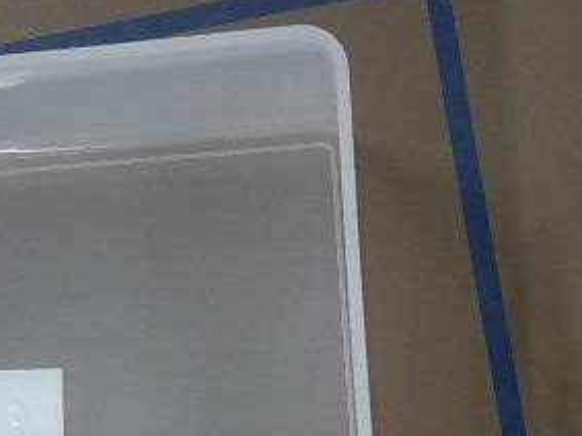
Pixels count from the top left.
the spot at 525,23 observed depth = 39.6 cm
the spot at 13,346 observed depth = 41.2 cm
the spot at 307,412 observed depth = 38.9 cm
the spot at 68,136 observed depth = 40.7 cm
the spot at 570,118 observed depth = 38.9 cm
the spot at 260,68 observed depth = 33.0 cm
